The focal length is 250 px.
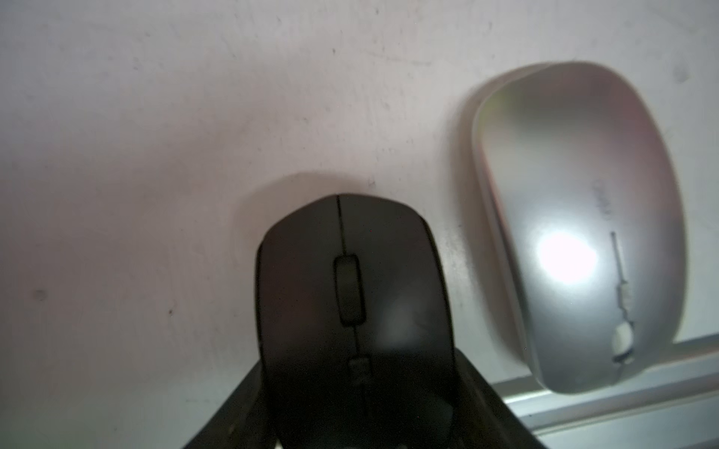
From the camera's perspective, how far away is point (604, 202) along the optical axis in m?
0.075

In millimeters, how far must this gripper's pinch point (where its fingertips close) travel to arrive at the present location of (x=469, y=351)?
44

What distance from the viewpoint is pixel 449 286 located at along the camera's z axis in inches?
3.84

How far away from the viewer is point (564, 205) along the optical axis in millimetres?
75

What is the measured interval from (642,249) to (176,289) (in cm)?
16.0

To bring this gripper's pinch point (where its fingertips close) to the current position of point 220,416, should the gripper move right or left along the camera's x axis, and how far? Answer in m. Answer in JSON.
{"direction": "left", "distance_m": 0.036}

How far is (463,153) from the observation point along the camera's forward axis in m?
0.094

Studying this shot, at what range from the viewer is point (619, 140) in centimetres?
7.6

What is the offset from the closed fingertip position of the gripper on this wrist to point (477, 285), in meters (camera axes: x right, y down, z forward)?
(0.046, -0.027, 0.002)

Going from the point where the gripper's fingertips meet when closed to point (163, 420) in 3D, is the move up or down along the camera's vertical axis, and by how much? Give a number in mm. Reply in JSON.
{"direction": "down", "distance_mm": 26}

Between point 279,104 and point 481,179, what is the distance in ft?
0.247

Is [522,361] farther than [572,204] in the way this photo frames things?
Yes

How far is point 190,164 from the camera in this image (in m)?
0.093

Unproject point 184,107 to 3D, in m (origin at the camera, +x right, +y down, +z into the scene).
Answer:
(-0.064, -0.039, 0.091)

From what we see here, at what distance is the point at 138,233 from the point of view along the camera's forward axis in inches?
3.76

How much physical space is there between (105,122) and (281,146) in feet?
0.209

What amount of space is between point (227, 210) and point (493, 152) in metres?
0.095

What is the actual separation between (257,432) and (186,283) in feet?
0.192

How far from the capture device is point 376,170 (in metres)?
0.094

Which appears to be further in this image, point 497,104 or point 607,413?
point 607,413

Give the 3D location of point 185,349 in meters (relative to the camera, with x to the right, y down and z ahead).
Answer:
(-0.070, 0.048, 0.100)

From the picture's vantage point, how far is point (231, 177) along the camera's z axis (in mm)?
94

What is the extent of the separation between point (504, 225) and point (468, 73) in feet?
0.177

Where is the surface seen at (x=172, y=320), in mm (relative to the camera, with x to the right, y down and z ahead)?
(-74, 37, 99)

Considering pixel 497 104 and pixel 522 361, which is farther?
pixel 522 361
